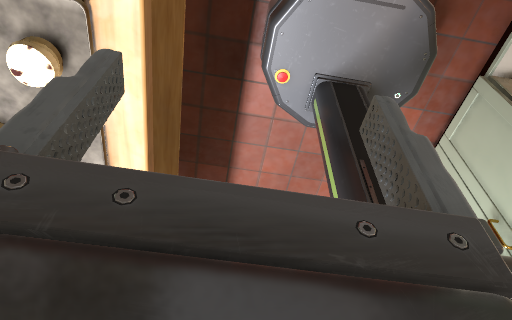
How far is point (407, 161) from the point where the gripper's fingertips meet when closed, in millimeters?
74

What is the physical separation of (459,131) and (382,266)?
4.763 feet

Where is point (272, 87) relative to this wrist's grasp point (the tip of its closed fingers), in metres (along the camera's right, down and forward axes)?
(0.055, -0.199, 0.960)

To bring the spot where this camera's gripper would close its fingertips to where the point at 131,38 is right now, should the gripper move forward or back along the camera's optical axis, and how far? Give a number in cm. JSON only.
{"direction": "forward", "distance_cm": 26.1}

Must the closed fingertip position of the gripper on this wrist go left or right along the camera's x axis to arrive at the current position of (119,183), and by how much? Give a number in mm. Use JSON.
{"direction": "left", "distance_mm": 25}

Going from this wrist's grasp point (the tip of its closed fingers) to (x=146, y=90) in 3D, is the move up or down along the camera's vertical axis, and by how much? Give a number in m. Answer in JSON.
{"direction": "up", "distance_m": 0.062}

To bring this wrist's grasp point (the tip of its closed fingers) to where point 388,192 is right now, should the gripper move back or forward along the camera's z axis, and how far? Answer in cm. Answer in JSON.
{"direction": "back", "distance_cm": 2.9}

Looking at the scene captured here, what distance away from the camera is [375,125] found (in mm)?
153

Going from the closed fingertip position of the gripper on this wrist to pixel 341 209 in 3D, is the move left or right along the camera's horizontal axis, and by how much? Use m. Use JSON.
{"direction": "right", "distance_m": 0.022}

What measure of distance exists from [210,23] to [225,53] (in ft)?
0.39

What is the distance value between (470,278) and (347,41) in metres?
1.04

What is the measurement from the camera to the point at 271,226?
0.07m

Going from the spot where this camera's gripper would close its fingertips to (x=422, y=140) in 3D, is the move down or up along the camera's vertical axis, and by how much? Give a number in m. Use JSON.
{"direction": "down", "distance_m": 0.023}

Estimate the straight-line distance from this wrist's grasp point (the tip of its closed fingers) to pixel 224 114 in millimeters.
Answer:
1341

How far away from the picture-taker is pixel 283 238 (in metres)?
0.07

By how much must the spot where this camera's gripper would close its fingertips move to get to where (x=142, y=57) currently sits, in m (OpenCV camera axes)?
(-0.137, -0.096, 0.276)

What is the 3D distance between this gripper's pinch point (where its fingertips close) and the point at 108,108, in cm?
6.0

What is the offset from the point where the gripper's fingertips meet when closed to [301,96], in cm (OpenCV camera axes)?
(14.9, -17.3, 97.3)

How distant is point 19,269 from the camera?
5.5cm

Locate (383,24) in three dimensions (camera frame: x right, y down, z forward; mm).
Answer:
(356, -378, 989)
